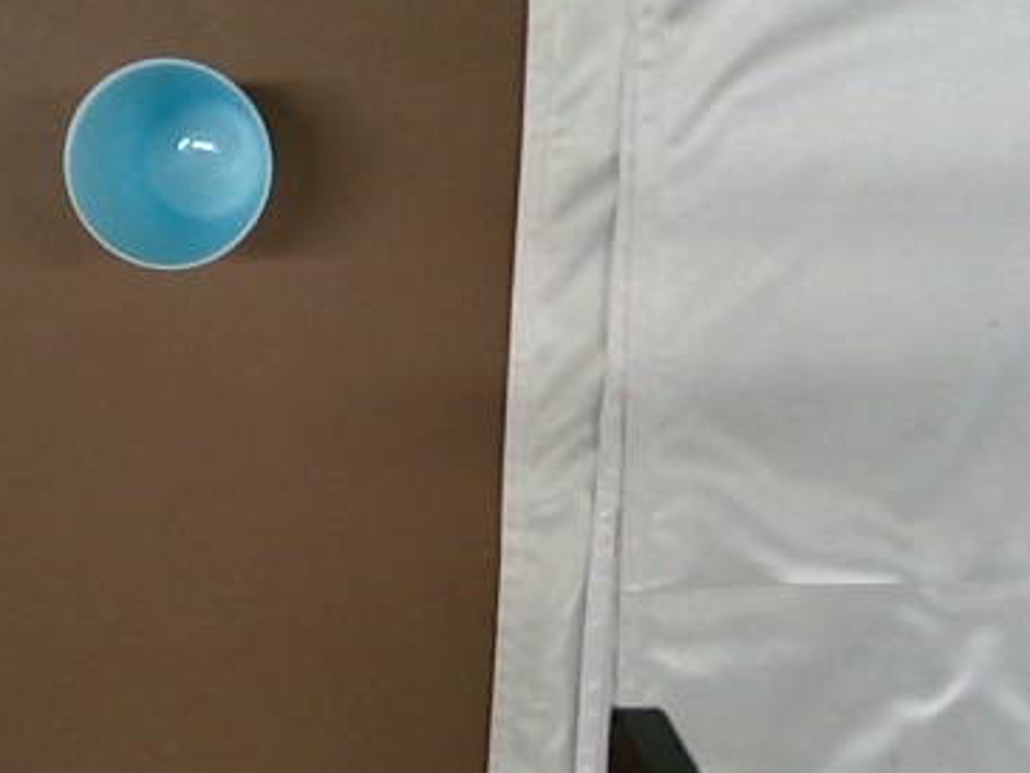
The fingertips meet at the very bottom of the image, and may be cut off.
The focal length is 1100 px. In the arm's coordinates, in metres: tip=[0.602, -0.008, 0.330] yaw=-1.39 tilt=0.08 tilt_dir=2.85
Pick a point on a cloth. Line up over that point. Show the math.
Cloth: at (878, 403)
Going straight down, the gripper lands at: (360, 364)
Error right in the image ≈ 0.232 m
Error up in the image ≈ -0.022 m
Image right, in the arm's axes = (cos(yaw), sin(yaw)) = (cos(-1.39), sin(-1.39)) = (0.180, -0.984)
Image up, in the arm's axes = (-sin(yaw), cos(yaw)) = (0.984, 0.180)
Move = error right × image right + error up × image up = 0.232 × (0.180, -0.984) + (-0.022) × (0.984, 0.180) = (0.020, -0.232) m
Target = tip + move = (0.602, -0.008) + (0.020, -0.232) = (0.622, -0.240) m
Distance to move = √(0.020² + (-0.232)²) = 0.233 m
Lined up before the move (within 0.02 m)? 0.233 ≥ 0.02, so no
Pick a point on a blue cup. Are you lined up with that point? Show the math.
Blue cup: at (168, 148)
Going straight down, the gripper lands at: (360, 364)
Error right in the image ≈ -0.082 m
Error up in the image ≈ 0.097 m
Image right, in the arm's axes = (cos(yaw), sin(yaw)) = (cos(-1.39), sin(-1.39)) = (0.180, -0.984)
Image up, in the arm's axes = (-sin(yaw), cos(yaw)) = (0.984, 0.180)
Move = error right × image right + error up × image up = -0.082 × (0.180, -0.984) + 0.097 × (0.984, 0.180) = (0.081, 0.098) m
Target = tip + move = (0.602, -0.008) + (0.081, 0.098) = (0.683, 0.090) m
Distance to move = √(0.081² + 0.098²) = 0.127 m
Lined up (within 0.02 m)? 0.127 ≥ 0.02, so no
